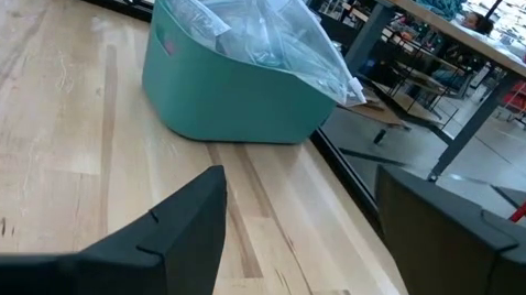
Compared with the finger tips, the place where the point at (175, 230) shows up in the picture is lower.
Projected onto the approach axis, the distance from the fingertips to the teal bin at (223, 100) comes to 283 mm.
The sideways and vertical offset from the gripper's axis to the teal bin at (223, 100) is 55 mm left and 61 mm down.
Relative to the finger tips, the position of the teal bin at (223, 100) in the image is higher.
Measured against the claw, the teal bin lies left.
